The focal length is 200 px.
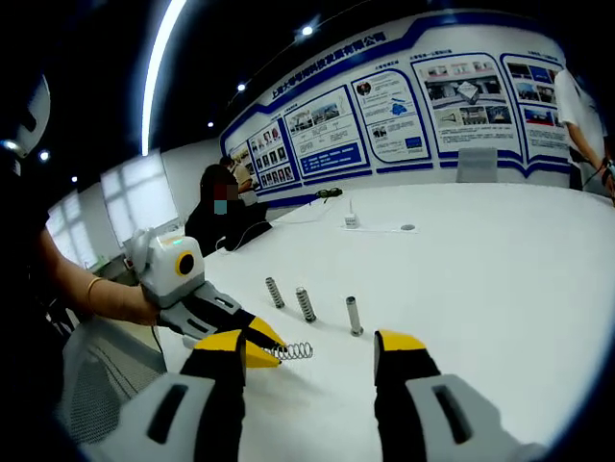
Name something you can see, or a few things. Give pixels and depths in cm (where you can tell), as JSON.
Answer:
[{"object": "loose spring", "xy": [295, 351]}, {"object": "bare pin", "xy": [355, 316], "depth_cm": 22.5}]

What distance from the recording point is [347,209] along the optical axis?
2.718 feet

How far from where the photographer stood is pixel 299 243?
607mm

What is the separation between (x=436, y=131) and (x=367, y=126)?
81.3cm

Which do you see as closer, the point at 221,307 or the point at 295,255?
the point at 221,307

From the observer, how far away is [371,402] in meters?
0.14

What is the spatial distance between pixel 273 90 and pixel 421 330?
3560 millimetres

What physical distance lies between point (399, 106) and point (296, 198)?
7.440ft

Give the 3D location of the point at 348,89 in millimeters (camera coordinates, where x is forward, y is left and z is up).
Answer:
(1913, -442, 1761)

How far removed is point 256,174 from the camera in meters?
3.93

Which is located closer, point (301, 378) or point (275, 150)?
point (301, 378)

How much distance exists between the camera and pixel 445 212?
0.51m

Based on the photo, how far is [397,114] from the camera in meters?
1.72

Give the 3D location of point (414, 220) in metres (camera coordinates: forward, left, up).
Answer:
(0.522, -0.295, 0.048)

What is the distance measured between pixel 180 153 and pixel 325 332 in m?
5.32

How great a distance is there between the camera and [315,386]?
17.8cm

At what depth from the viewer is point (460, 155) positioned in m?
1.28
